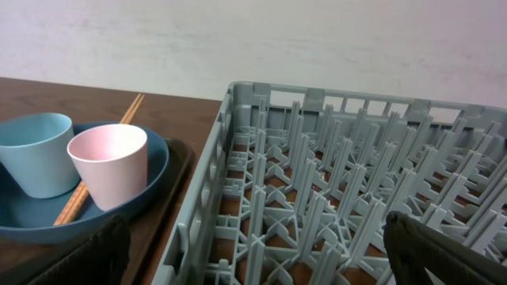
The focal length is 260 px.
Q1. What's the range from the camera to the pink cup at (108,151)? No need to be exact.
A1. approx. 30cm

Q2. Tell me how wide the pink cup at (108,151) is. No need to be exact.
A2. approx. 7cm

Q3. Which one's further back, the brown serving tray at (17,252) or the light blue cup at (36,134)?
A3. the light blue cup

